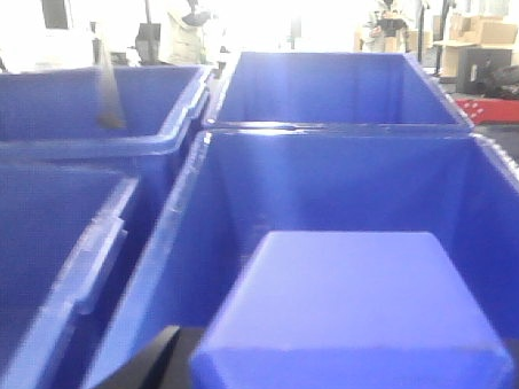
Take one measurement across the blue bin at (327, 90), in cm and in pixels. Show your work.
Physical span ≈ 33.1 cm
Endpoints: (219, 89), (443, 92)
Apparent span = √((443 - 219)² + (92 - 89)²) = 224 px
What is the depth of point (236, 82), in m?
0.922
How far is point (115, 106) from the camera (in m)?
0.811
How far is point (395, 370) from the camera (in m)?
0.074
